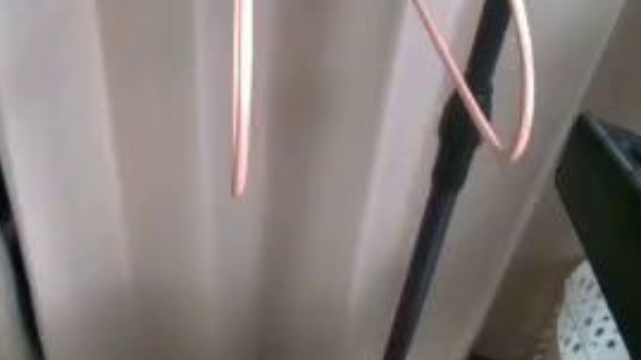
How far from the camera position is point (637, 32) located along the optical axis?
91.7 centimetres

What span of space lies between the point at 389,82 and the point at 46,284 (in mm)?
419

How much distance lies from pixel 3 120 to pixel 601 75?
677 mm

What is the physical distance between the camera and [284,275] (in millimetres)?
1057

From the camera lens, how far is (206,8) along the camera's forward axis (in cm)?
65.6

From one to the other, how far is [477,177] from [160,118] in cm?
43.3

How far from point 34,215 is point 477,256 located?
23.93 inches

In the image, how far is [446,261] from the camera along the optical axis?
3.668 feet

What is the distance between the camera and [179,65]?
694mm

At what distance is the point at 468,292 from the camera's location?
45.10 inches

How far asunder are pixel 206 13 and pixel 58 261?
12.97 inches

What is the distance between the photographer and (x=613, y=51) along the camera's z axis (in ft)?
3.067

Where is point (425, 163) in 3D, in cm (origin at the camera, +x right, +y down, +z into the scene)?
(12.7, -2.2, 100.9)

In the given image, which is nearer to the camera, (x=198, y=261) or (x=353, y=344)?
(x=198, y=261)

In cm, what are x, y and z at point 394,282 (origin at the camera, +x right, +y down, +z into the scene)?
(10.3, 15.0, 117.8)

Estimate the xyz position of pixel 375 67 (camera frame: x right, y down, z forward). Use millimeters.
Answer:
(50, -111, 781)

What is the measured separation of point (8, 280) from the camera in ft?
2.643

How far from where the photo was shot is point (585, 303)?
113.9 cm

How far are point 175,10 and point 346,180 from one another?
0.317 meters
